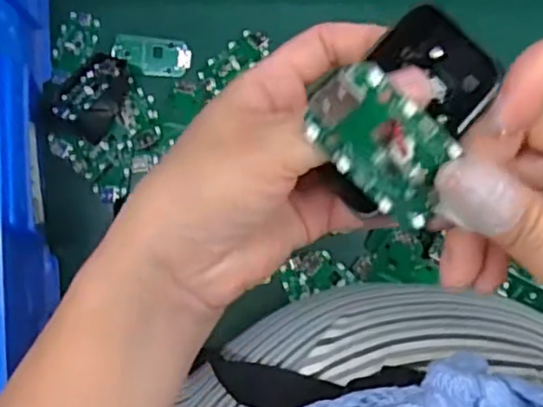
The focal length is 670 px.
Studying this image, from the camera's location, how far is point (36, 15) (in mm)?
527

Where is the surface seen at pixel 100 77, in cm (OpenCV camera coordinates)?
(-13.4, -9.9, 51.8)

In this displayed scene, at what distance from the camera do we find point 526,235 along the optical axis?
20.2 centimetres

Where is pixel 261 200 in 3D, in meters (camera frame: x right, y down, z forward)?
(-0.003, -0.001, 0.218)

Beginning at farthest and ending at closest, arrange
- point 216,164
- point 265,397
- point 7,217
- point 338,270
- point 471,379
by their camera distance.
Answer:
1. point 338,270
2. point 7,217
3. point 265,397
4. point 471,379
5. point 216,164

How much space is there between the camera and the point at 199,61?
551 millimetres

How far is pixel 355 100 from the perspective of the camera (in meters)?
0.200

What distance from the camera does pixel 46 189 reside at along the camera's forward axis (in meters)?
0.540

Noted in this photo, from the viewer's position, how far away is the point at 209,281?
23.2cm

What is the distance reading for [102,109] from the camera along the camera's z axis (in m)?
0.521

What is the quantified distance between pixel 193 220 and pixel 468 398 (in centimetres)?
13.7

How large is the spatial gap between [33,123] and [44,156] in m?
0.028

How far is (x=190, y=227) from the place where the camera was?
0.218 m

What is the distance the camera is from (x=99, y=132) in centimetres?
52.7

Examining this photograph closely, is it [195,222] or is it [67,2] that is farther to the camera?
[67,2]

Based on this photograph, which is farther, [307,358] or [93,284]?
[307,358]

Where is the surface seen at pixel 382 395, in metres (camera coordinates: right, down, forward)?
(0.046, 0.079, 0.278)

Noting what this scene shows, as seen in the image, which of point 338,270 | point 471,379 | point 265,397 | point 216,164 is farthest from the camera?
point 338,270

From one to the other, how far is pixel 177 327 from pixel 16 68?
0.274m

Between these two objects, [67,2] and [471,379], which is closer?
[471,379]

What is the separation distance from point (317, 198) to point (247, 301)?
28.8 centimetres

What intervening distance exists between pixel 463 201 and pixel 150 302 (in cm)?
10.8

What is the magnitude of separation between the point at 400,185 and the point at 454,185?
18 millimetres
